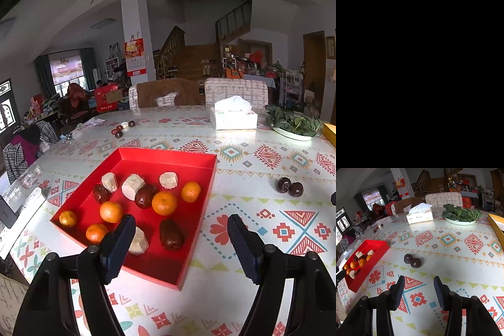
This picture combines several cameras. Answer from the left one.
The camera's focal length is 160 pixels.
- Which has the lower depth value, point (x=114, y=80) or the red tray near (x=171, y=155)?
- The red tray near (x=171, y=155), by the look of it.
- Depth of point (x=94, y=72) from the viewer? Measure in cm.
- The depth is 525 cm.
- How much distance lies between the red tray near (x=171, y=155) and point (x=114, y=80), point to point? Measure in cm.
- Estimated: 295 cm.
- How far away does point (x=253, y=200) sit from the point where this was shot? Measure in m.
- That's 0.23 m.
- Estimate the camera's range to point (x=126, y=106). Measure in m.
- Roughly 2.51 m.
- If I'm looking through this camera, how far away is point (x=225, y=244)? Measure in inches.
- It's roughly 7 in from the lens.
